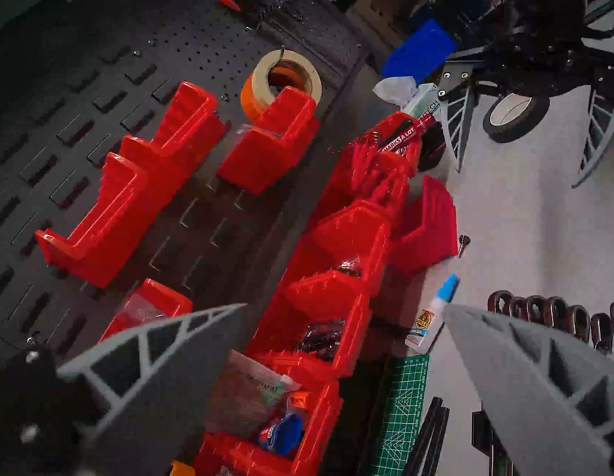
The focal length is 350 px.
| the spot at (545, 458) or the spot at (106, 75) nearer camera | the spot at (545, 458) |
| the spot at (336, 22) or the spot at (243, 30) nearer camera | the spot at (243, 30) |
| the spot at (495, 348) or the spot at (611, 27) nearer camera | the spot at (495, 348) |
| point-to-point distance the spot at (332, 83)–the spot at (243, 30) | 22 cm |
| measured depth of the spot at (332, 83) | 75 cm |
